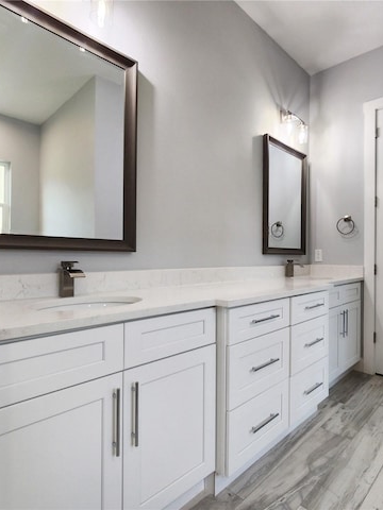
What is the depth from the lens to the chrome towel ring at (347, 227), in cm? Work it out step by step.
Edge pixels: (346, 215), (346, 237)
Physical size across the line of sight ≈ 20.3 cm
Apparent size = 237 − 215 = 22 px
Focal length ≈ 300 px
Depth = focal length × physical size ÷ apparent size = 300 × 20.3 ÷ 22 = 276.8 cm
